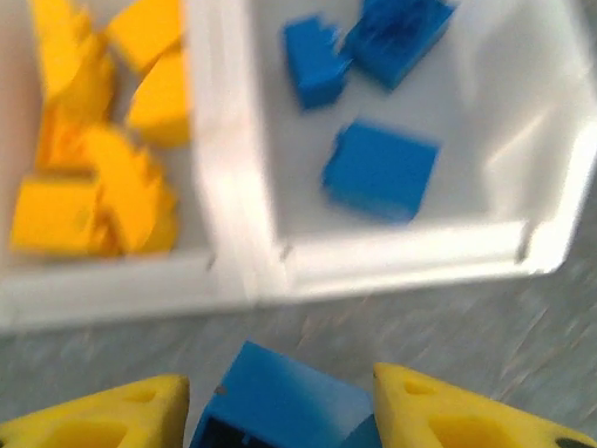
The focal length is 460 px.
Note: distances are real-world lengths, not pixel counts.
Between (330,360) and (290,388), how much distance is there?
11.9 cm

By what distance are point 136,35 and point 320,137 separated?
10.1 centimetres

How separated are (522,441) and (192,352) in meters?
0.174

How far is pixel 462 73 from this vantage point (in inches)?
9.04

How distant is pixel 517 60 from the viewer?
6.86 inches

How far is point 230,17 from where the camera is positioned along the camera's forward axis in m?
0.161

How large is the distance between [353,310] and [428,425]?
14.6 centimetres

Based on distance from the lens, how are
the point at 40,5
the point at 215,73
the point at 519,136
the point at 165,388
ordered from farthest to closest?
the point at 40,5 → the point at 519,136 → the point at 215,73 → the point at 165,388

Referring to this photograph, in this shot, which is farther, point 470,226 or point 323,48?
point 323,48

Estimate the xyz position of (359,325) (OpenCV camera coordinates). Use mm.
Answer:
(28, 47, 214)

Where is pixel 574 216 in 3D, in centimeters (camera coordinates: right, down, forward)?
(9.8, -0.3, 16.8)

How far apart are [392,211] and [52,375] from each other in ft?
0.590

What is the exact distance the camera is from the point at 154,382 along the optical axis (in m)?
0.082

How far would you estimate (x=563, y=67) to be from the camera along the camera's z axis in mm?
151

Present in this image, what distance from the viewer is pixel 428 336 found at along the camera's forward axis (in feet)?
0.691

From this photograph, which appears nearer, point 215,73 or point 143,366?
point 215,73

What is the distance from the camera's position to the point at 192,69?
158mm

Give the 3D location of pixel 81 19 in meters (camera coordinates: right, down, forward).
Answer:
(-0.100, -0.095, 0.204)

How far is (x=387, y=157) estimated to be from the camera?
19.3 centimetres

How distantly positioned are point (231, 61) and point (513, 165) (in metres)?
0.120

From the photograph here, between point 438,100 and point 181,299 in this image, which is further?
point 438,100

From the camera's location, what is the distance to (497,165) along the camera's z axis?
20.7 cm

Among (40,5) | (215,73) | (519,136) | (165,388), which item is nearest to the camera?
(165,388)
